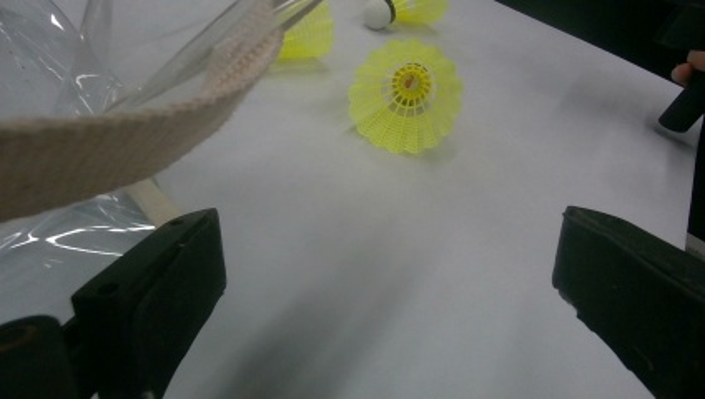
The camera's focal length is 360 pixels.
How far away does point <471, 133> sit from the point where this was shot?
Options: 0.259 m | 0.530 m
0.259 m
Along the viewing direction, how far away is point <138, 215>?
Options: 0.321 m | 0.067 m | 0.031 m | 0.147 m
0.147 m
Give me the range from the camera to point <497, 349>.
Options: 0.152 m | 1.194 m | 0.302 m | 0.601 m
0.152 m
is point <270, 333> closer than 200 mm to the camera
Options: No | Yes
Yes
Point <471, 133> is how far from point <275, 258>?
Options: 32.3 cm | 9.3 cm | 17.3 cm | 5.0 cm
17.3 cm
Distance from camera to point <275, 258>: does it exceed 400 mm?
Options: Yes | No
No
